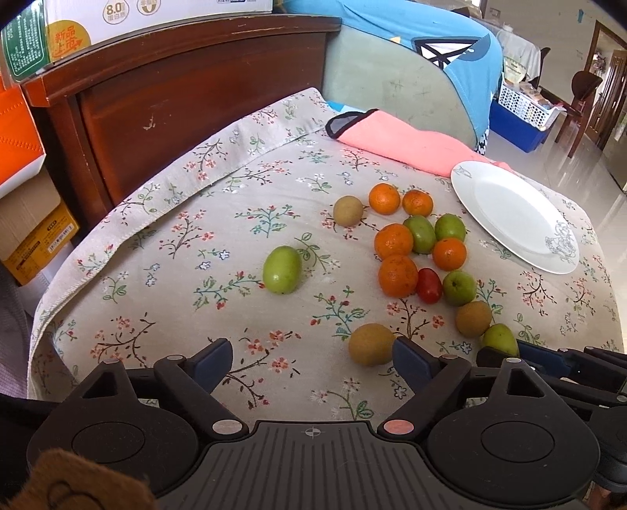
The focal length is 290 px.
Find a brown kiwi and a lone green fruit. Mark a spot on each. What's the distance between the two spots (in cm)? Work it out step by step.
Brown kiwi: at (370, 343), depth ≈ 17.1 cm
Lone green fruit: at (281, 269), depth ≈ 20.1 cm
Gap across the image ≈ 7.2 cm
Depth gap = 20.1 - 17.1 = 3.0 cm
Straight-line distance = sqrt(gap across the image^2 + depth gap^2) = sqrt(7.2^2 + 3.0^2) = 7.8 cm
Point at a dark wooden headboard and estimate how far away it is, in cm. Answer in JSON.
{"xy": [176, 102], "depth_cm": 24.8}
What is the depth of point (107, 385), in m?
0.073
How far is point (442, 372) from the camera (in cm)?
8.7
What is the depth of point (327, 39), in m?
0.431
